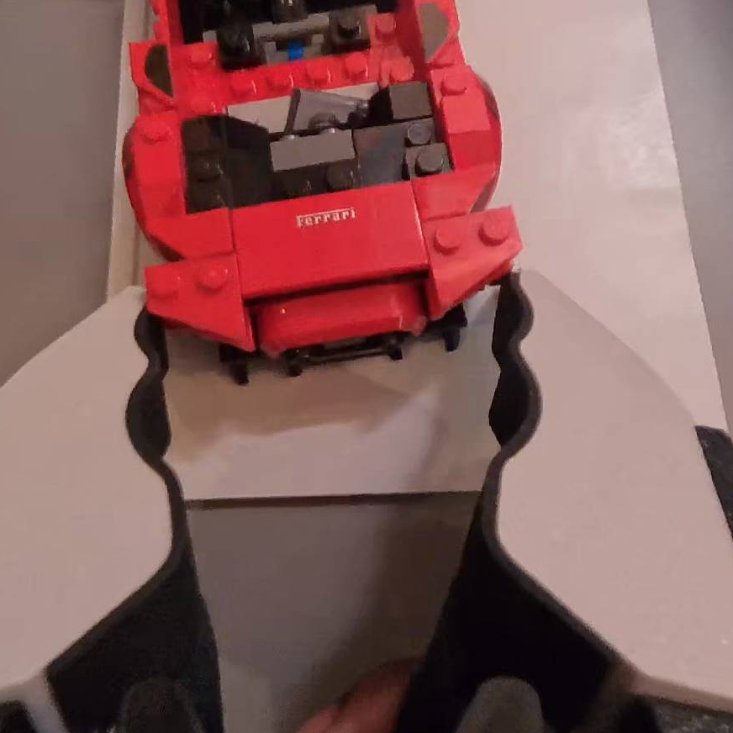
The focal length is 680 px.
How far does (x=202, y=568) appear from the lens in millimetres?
139

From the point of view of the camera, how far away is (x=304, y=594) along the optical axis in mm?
138

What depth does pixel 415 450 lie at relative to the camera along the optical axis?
14.2cm

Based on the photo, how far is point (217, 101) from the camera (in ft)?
0.457

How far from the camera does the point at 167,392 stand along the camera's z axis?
0.145 m

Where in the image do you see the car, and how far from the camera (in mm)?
(319, 245), 116 mm

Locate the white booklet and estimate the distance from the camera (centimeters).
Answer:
[582, 139], 15.8 centimeters

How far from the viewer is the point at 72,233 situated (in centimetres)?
15.4

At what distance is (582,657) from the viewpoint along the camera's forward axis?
6.6 cm

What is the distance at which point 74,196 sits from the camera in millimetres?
156
